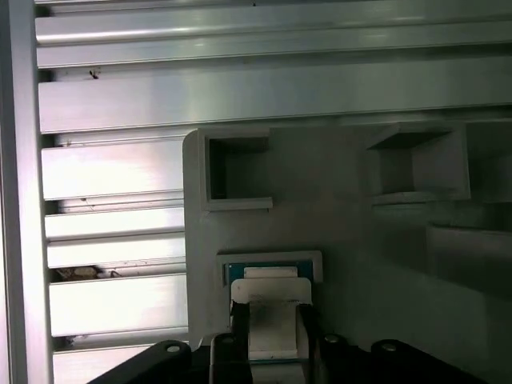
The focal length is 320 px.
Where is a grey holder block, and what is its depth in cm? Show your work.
Pixel: (422, 166)
Opposite edges: (377, 165), (467, 158)
Apparent size = √((467 - 377)² + (165 - 158)²) = 90 px
Real size ≈ 4.7 cm
Depth = focal length · real size / apparent size = 320 · 4.7 / 90 = 16.7 cm
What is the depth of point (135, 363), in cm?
9.5
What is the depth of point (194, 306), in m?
0.179
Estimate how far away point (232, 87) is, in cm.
19.2
